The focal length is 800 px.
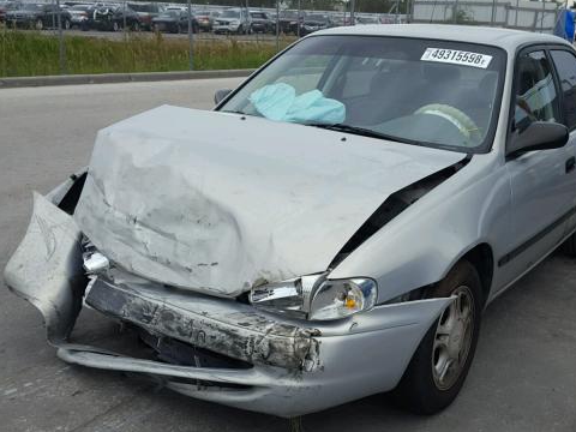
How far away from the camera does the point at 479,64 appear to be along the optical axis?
4.34 meters

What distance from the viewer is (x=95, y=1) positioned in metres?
18.9

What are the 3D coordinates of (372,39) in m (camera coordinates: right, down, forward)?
(0.50, -1.04, 4.72)

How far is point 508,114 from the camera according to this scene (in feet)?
13.5

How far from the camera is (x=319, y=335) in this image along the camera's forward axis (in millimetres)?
2871

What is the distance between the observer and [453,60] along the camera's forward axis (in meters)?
4.37

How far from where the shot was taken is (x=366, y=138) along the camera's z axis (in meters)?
3.96

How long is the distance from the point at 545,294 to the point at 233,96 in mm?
2365

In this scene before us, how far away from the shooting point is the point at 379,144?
12.7 ft

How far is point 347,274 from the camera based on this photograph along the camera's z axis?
9.62ft

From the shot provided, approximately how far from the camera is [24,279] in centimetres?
365

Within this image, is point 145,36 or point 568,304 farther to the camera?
point 145,36

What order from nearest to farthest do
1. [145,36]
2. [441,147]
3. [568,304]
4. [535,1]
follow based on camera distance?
[441,147] < [568,304] < [145,36] < [535,1]

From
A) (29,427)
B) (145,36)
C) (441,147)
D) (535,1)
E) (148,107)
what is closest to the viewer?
(29,427)

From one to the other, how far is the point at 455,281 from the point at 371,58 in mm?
1715

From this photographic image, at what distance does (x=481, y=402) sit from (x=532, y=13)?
103 ft

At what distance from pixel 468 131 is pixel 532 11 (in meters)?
30.6

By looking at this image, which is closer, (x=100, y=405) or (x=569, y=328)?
(x=100, y=405)

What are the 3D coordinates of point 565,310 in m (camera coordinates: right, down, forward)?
(1.71, 0.58, 4.88)

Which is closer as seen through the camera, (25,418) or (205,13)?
(25,418)

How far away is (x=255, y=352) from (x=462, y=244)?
1.05 m

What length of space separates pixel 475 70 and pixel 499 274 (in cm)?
115

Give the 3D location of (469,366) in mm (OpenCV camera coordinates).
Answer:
(852, 706, 3721)
